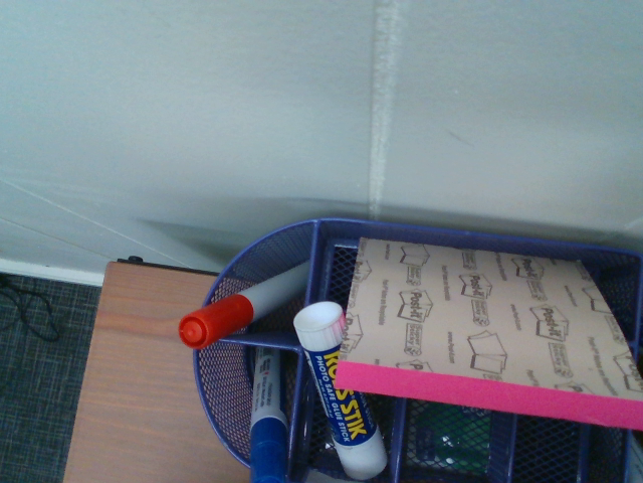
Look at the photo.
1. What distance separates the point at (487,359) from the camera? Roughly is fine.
0.20 metres.
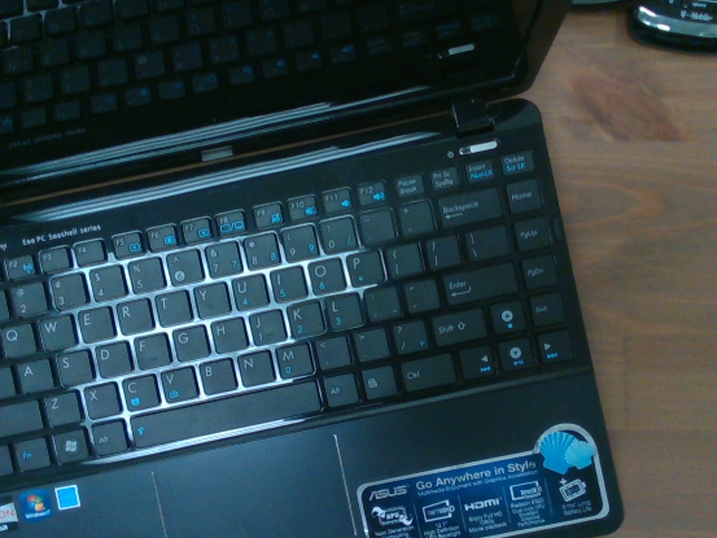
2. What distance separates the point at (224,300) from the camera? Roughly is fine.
0.28 metres.
